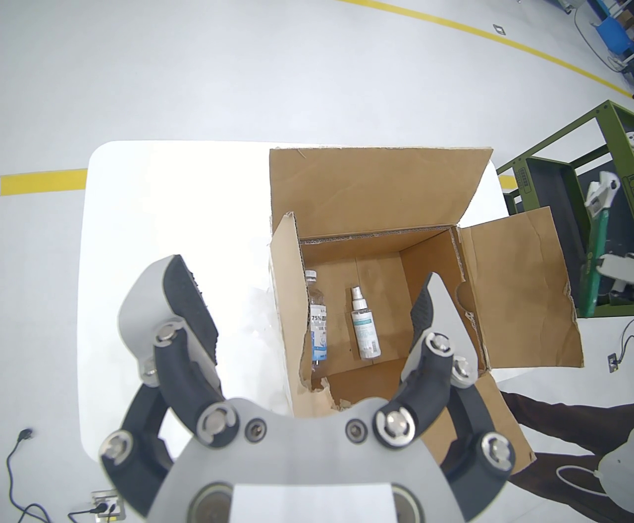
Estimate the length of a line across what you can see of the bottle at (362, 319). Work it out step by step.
Actual size ≈ 13.8 cm
Opposite edges: (355, 286), (371, 358)
Size in pixels = √((371 − 355)² + (358 − 286)²) = 74 px
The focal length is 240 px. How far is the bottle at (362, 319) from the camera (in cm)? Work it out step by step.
Depth = focal length × actual size ÷ size in pixels = 240 × 13.8 ÷ 74 = 44.8 cm
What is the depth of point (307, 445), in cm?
5.8
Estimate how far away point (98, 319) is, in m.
0.39
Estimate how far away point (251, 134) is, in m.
1.22
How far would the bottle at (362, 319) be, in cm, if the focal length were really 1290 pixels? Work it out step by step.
Depth = focal length × actual size ÷ size in pixels = 1290 × 13.8 ÷ 74 = 240.6 cm
